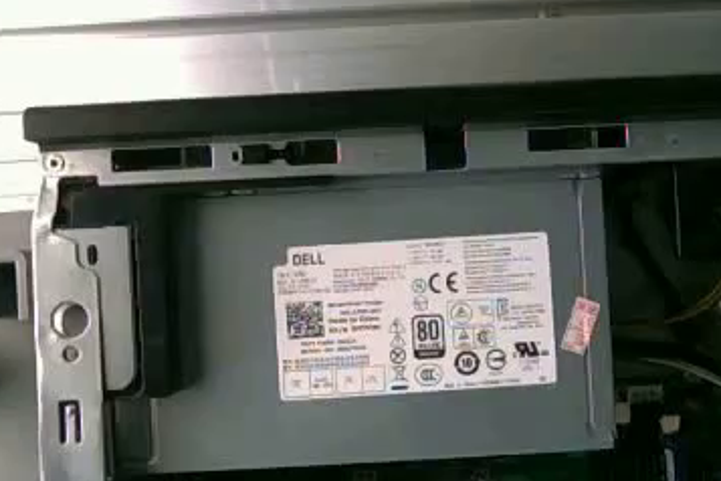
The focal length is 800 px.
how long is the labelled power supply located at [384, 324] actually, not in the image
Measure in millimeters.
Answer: Somewhere around 112 millimeters.
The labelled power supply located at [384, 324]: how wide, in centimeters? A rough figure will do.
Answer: About 8 centimeters, judging by the image.
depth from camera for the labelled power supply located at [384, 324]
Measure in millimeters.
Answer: About 223 millimeters.
